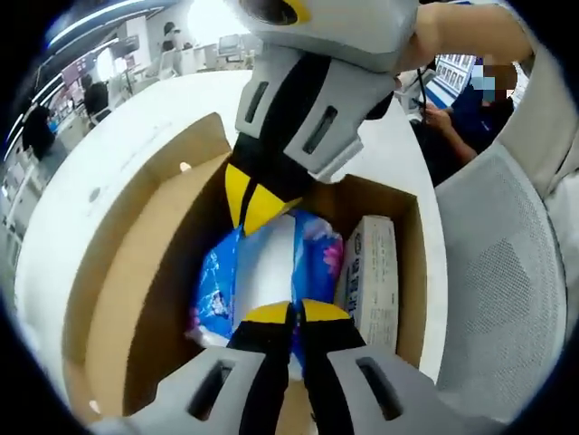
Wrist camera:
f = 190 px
Compare the depth of the spot at pixel column 393, row 213 and the spot at pixel column 264, row 83; which is closer to the camera? The spot at pixel column 264, row 83
Is distance camera to the spot at pixel column 265, row 101 smaller than 20 cm? Answer yes or no. Yes
What is the range offset of the spot at pixel column 180, row 71 behind the spot at pixel column 359, row 168 (cm)? 177.5 cm
At what distance from the camera does the spot at pixel column 429, row 333 appear (cm)? 14.2 cm
